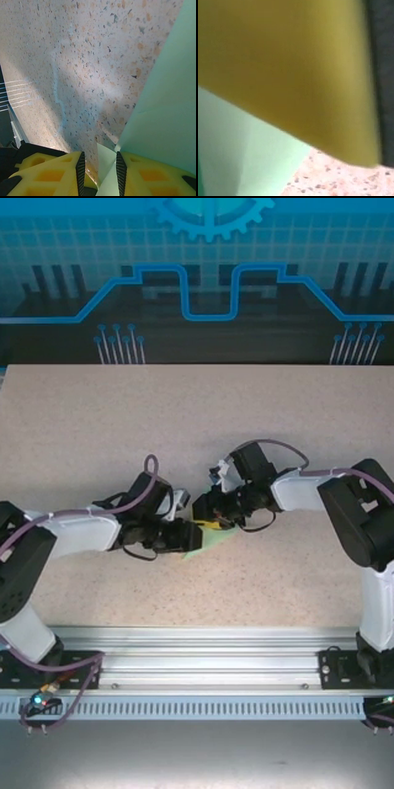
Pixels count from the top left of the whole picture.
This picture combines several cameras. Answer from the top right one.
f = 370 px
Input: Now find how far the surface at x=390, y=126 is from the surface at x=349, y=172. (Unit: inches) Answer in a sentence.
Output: The vector from the surface at x=349, y=172 to the surface at x=390, y=126 has a length of 4.1 inches.
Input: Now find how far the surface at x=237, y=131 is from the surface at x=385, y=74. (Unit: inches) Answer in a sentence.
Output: The vector from the surface at x=385, y=74 to the surface at x=237, y=131 has a length of 2.6 inches.
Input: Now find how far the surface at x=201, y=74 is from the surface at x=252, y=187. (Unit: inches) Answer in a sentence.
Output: The vector from the surface at x=252, y=187 to the surface at x=201, y=74 has a length of 2.4 inches.
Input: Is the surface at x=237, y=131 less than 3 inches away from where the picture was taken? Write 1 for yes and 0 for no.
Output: 0
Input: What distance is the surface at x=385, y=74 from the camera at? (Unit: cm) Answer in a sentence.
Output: The estimated depth of the surface at x=385, y=74 from the camera is 4.2 centimeters.
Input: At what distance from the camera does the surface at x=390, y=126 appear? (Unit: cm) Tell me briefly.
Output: The depth of the surface at x=390, y=126 is 4.5 centimeters.
